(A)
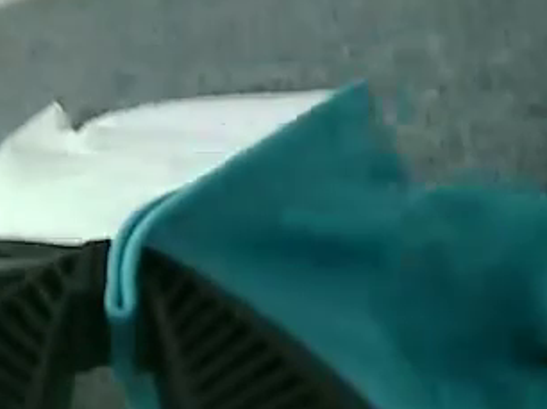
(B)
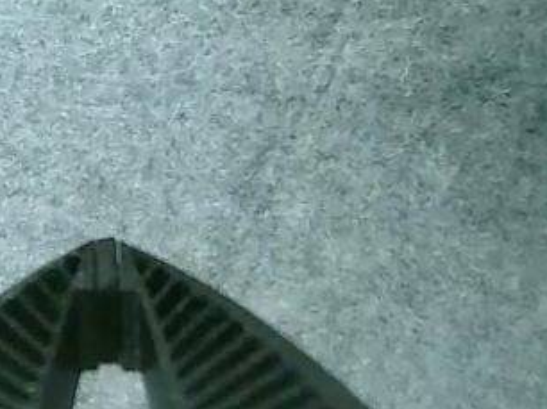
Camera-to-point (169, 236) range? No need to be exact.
26 cm
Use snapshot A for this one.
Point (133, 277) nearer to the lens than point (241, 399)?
No
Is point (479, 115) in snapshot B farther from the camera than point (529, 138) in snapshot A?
No
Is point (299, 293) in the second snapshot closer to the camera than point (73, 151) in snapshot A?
Yes
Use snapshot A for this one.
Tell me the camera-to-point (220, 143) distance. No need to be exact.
38 cm
